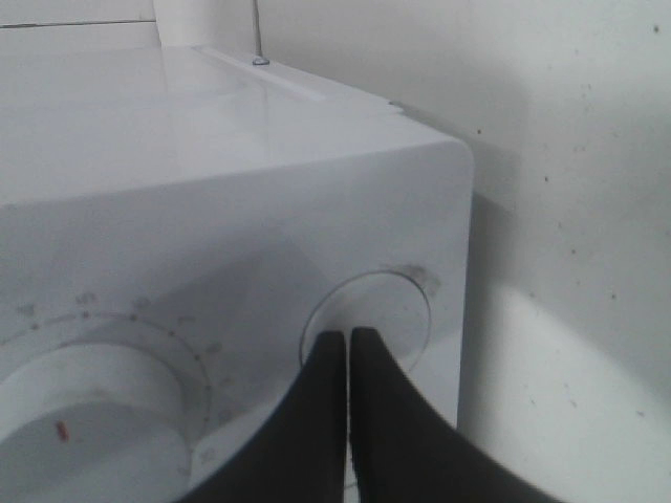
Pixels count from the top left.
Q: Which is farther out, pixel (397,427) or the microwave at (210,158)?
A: I'd go with the microwave at (210,158).
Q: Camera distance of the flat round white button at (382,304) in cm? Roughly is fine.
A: Maybe 12 centimeters.
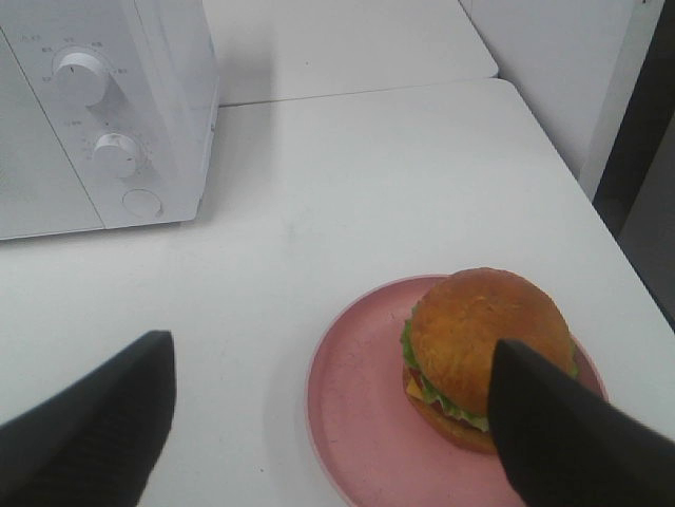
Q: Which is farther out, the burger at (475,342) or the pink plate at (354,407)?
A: I'd go with the pink plate.
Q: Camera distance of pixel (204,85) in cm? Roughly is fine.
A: Maybe 64 centimeters.
